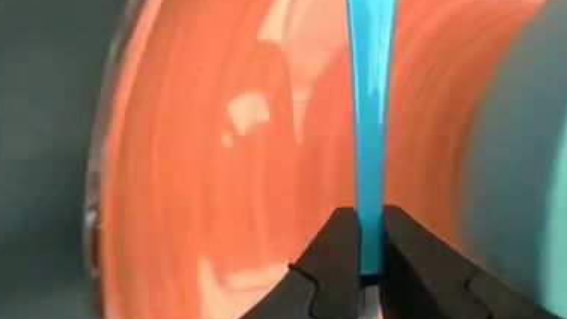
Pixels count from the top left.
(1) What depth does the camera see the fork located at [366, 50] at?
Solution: 3.3 inches
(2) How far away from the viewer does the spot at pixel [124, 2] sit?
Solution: 5.0 inches
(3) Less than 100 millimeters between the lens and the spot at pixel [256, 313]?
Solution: yes
